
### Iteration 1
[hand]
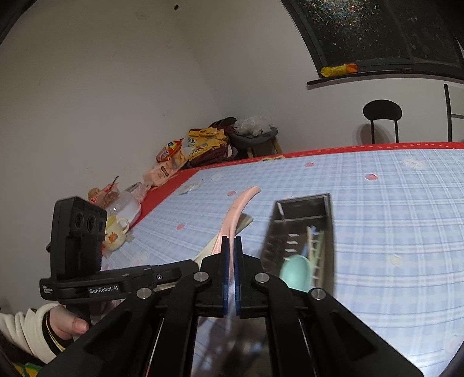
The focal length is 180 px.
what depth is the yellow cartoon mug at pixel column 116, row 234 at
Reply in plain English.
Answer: The yellow cartoon mug at pixel column 116, row 234 lies at roughly 47.4 centimeters from the camera.
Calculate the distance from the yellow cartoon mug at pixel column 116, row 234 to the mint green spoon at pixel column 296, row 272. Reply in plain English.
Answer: The yellow cartoon mug at pixel column 116, row 234 and the mint green spoon at pixel column 296, row 272 sit about 52.0 centimeters from each other.
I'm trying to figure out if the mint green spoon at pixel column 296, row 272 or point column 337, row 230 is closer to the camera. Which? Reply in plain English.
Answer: Between the mint green spoon at pixel column 296, row 272 and point column 337, row 230, the one more in the foreground is the mint green spoon at pixel column 296, row 272.
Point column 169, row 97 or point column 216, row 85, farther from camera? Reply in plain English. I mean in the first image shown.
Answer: Comparing how far point column 169, row 97 and point column 216, row 85 are from the camera, the farther is point column 216, row 85.

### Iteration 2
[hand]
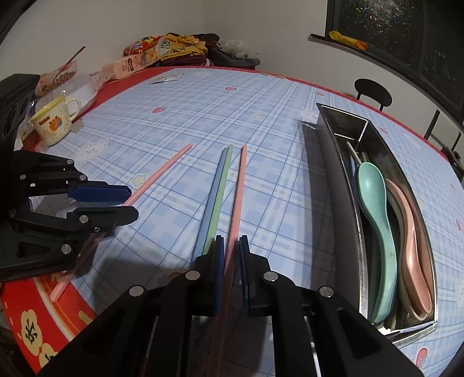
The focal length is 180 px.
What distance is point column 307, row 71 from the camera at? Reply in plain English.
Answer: Measured from the camera, point column 307, row 71 is 96.0 centimeters away.

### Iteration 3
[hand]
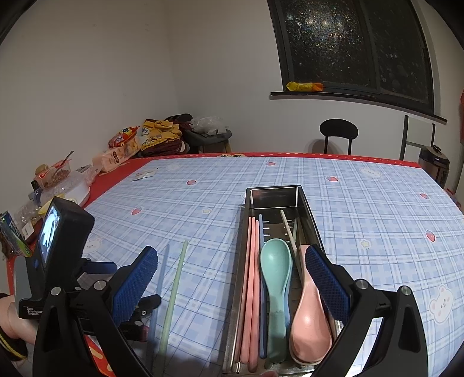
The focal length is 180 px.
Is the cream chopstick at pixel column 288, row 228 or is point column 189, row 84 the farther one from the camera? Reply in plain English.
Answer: When the cream chopstick at pixel column 288, row 228 and point column 189, row 84 are compared by camera distance, the farther is point column 189, row 84.
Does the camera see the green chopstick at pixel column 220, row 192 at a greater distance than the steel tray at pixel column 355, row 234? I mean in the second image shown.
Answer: Yes
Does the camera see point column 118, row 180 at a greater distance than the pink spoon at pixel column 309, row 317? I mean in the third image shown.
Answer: Yes
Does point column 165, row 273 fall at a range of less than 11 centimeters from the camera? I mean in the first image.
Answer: No
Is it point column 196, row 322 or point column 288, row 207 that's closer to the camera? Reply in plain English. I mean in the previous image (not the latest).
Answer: Of point column 196, row 322 and point column 288, row 207, the lower depth value goes to point column 196, row 322.
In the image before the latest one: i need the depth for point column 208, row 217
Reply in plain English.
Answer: The distance between the lens and point column 208, row 217 is 14.9 centimeters.
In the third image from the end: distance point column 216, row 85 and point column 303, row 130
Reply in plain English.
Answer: The direct distance between point column 216, row 85 and point column 303, row 130 works out to 78.3 centimeters.
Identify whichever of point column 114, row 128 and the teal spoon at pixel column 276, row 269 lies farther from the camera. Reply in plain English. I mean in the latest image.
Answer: Measured from the camera, the farther of point column 114, row 128 and the teal spoon at pixel column 276, row 269 is point column 114, row 128.
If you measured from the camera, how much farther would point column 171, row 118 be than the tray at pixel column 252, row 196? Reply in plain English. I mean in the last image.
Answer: Subtracting the depth of the tray at pixel column 252, row 196 from that of point column 171, row 118 gives 86.9 centimeters.
